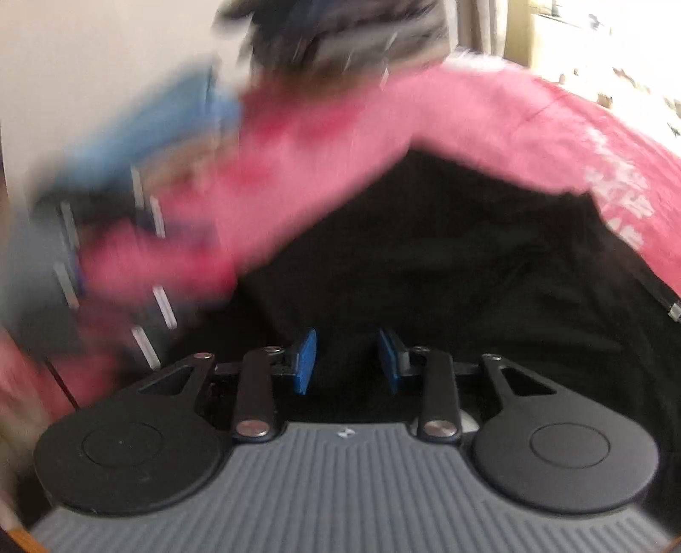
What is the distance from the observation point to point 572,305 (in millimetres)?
172

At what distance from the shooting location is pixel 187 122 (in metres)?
0.27

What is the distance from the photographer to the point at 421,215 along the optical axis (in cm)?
24.2

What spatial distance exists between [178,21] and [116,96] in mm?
364

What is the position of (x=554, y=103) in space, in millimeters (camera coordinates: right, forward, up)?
(281, 319, 220)

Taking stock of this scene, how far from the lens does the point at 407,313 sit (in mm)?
195

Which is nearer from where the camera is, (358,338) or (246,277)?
(358,338)

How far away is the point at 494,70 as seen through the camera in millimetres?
392

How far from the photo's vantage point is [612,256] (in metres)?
0.18

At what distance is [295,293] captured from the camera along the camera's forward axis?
21.9 centimetres

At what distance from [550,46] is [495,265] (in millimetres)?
1955

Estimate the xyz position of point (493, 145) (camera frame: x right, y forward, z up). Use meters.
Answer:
(0.151, 0.286, 0.125)

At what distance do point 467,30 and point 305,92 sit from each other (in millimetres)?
1247

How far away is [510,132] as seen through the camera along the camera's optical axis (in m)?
0.29

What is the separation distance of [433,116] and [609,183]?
21.4cm

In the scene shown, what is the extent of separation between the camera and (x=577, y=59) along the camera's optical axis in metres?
1.34

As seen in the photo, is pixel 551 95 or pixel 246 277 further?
pixel 551 95

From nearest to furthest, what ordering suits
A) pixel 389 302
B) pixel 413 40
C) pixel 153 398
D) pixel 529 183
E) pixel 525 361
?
pixel 153 398, pixel 525 361, pixel 389 302, pixel 529 183, pixel 413 40

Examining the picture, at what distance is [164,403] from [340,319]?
14.7 cm

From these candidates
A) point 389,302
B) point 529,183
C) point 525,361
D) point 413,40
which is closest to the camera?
point 525,361

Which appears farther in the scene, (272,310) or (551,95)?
(551,95)

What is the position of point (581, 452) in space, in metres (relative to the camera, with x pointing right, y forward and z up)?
(0.045, 0.041, -0.036)

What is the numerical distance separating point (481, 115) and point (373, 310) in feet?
0.91
